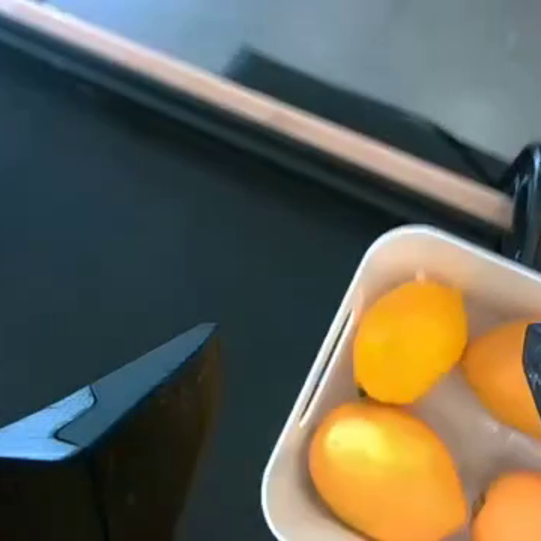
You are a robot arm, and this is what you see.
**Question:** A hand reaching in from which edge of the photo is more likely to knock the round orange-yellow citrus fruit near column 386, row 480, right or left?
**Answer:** right

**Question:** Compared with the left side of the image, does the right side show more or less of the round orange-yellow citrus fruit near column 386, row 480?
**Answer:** more

